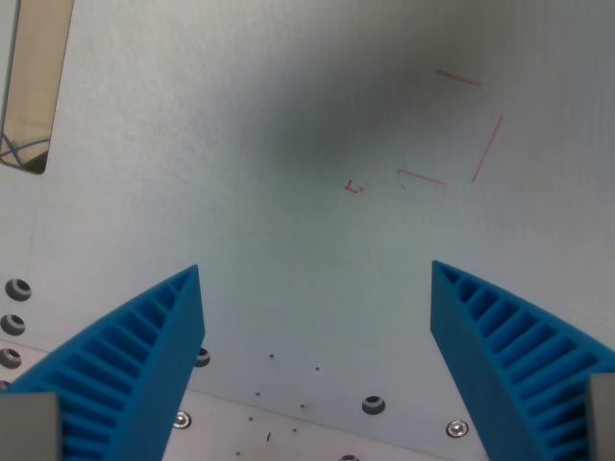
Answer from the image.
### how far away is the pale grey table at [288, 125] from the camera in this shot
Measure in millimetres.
358 mm.

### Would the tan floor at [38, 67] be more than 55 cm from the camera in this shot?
No.

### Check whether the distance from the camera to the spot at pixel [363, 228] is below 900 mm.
Yes.

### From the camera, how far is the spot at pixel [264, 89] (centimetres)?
34.9 cm.

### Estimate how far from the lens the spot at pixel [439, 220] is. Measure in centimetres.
38.4 cm.

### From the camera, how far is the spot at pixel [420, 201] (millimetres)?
378 mm.

